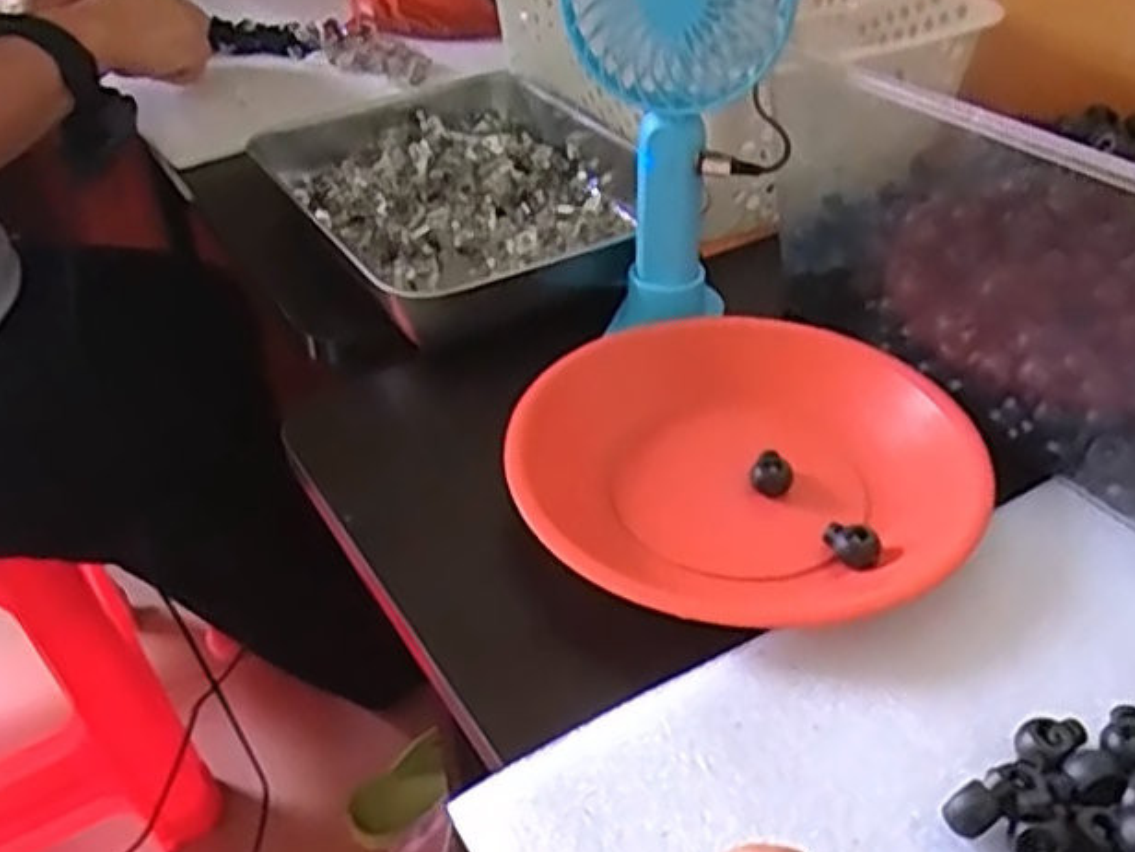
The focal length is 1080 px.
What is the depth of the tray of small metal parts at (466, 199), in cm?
67.3
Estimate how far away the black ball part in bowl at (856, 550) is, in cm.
42.9
